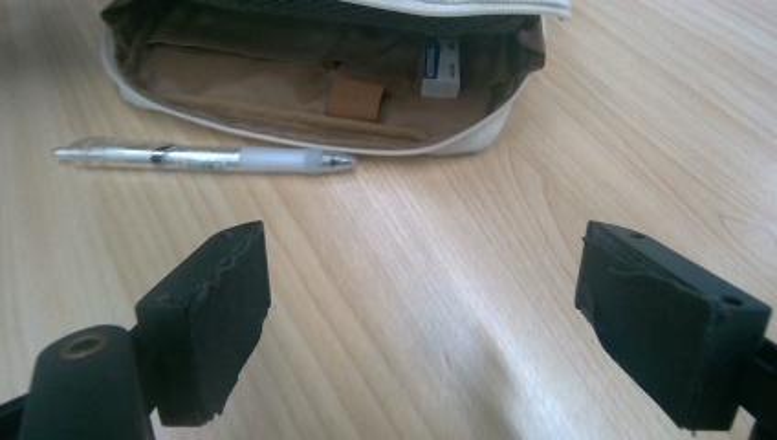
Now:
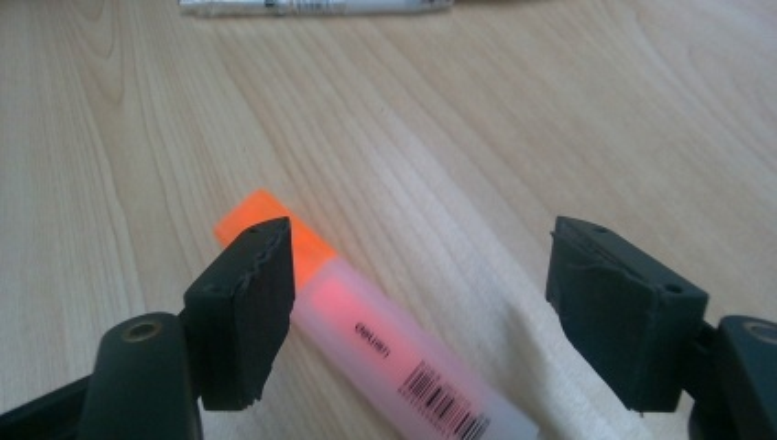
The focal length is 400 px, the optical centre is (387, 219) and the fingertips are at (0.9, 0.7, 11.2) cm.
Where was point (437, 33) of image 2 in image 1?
[338, 199]
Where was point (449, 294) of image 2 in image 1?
out of view
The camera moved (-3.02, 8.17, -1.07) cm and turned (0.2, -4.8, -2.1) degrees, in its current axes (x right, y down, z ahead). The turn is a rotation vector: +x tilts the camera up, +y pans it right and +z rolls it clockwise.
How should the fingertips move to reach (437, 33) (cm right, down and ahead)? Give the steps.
In image 1: (338, 199)
Lens distortion: small
Without the rotation = (338, 199) rotated by (-0.2, 4.8, 2.1) degrees = (372, 199)
Shift in y = 199 - 33 = 166 px
Pixels from centre = 199 - 219 = -20 px
Depth = (focal length * move down - pixels from centre * move ahead) / shift = (400 * 8.17 - (-20) * (-1.07)) / 166 = (3268 - 21.4) / 166 = 3246.6 / 166 = 19.6 cm
Right of the camera = (x - centre x) * depth / focal length = (437 - 387) * 19.6 / 400 = 2.5 cm
Down from the camera = (y - centre y) * depth / focal length = (33 - 219) * 19.6 / 400 = -9.1 cm
Offset = (right, down, depth) - fingertips = (2.5, -9.1, 19.6) - (0.9, 0.7, 11.2) = (1.6, -9.8, 8.4) cm
Between the fingers? no
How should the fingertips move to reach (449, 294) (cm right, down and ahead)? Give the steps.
In image 1: out of view, so can't triangulate
Estimated depth ~ 13.2 cm
Right of the camera = (x - centre x) * depth / focal length = (449 - 387) * 13.2 / 400 = 2.0 cm
Down from the camera = (y - centre y) * depth / focal length = (294 - 219) * 13.2 / 400 = 2.5 cm
Offset = (right, down, depth) - fingertips = (2.0, 2.5, 13.2) - (0.9, 0.7, 11.2) = (1.1, 1.8, 2.0) cm
Between the fingers? no
